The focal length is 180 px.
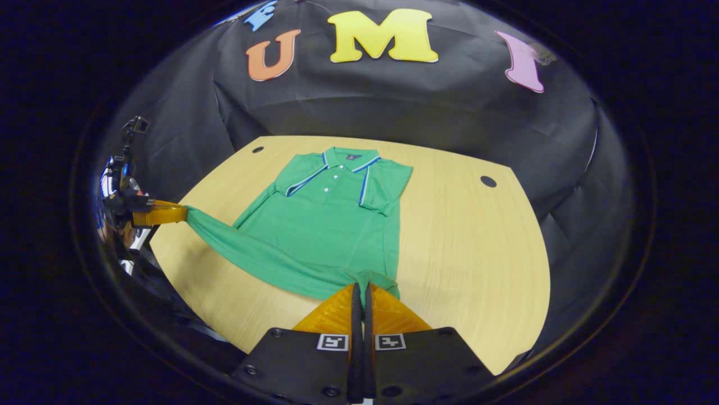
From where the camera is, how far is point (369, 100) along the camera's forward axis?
0.508 meters

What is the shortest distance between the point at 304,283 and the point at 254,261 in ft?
0.376

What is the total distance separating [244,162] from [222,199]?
240 mm

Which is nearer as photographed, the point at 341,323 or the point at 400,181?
the point at 341,323

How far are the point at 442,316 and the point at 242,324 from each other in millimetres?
332

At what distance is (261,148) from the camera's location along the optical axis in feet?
2.182

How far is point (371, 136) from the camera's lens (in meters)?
0.626

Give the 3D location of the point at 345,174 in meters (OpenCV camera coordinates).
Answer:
(-0.039, -0.101, 0.473)

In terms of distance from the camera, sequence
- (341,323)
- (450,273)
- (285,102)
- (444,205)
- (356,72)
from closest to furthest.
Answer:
(341,323), (450,273), (444,205), (356,72), (285,102)

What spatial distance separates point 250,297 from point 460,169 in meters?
0.647

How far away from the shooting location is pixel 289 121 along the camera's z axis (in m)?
0.660

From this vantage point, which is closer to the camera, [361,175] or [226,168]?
[361,175]

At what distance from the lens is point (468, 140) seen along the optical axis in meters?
0.501

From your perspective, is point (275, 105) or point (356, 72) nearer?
point (356, 72)

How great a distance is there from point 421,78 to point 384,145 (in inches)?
12.03

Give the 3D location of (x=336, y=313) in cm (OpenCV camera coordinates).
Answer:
(-1.5, 7.5, 9.4)

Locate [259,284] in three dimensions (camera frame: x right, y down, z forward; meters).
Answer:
(-0.181, 0.156, 0.258)

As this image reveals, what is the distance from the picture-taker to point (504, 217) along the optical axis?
1.109 ft

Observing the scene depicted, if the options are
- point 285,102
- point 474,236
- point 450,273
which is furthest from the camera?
point 285,102

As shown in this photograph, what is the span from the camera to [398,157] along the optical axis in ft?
1.774

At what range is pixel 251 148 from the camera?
2.240 feet

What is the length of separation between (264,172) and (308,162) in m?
0.154

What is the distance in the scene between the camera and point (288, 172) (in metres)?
0.482
